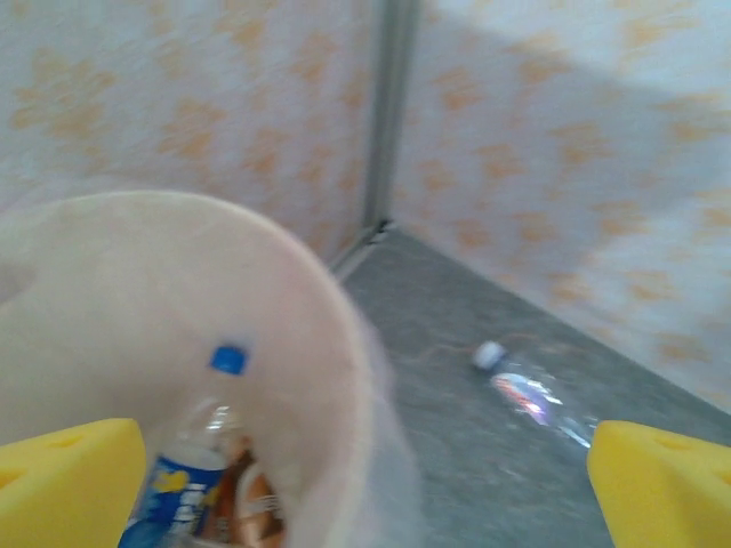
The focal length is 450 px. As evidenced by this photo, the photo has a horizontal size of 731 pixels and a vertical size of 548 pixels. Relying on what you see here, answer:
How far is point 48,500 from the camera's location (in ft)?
0.222

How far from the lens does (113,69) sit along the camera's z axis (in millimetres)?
264

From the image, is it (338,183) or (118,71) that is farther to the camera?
(338,183)

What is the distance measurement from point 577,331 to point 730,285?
171 mm

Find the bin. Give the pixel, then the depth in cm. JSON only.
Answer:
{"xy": [287, 263], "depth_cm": 27.0}

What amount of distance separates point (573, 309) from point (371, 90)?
14.86 inches

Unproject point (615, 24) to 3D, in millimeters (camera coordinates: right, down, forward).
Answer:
(211, -207, 368)

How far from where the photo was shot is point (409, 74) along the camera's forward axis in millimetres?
513

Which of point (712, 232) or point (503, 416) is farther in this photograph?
point (503, 416)

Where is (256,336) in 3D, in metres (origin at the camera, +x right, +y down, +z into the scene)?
(-0.084, 0.050, 0.365)

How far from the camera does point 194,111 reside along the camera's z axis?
0.329 metres

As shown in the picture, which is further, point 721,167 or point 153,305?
point 721,167

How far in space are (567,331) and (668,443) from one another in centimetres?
54.5

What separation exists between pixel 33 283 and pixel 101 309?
5.3 centimetres

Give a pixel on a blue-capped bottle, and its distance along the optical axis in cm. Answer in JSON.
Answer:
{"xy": [195, 481], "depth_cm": 36.2}

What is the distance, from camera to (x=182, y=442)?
0.374 meters

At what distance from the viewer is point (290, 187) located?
49.2cm

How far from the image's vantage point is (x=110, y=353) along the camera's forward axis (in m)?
0.355

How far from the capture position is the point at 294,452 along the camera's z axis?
0.407m
